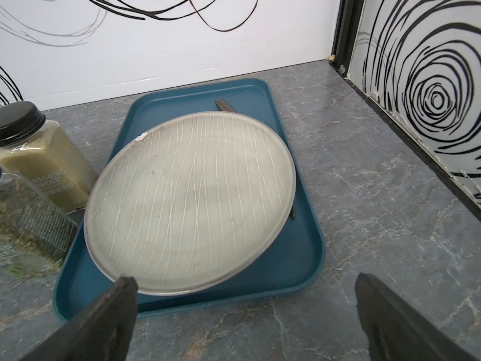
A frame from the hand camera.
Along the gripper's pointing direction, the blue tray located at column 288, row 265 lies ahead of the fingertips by 0.068 m.
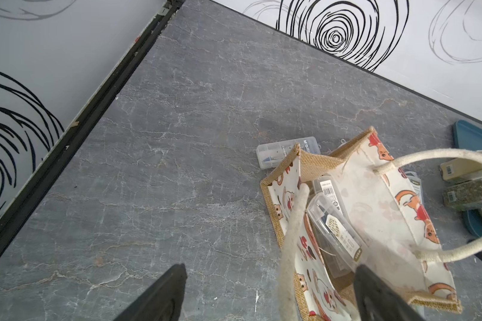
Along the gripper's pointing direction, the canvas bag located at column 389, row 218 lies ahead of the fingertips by 0.157 m.
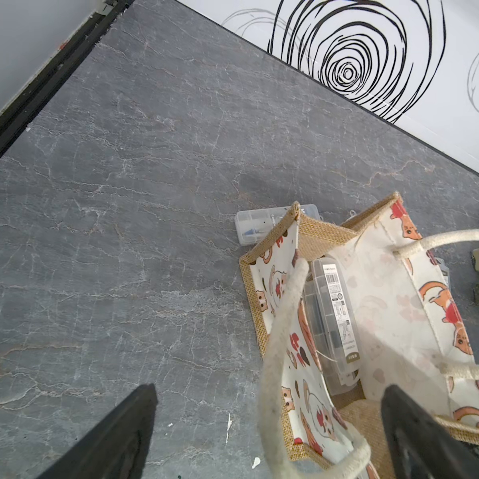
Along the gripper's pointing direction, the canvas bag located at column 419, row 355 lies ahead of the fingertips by 0.139 m.
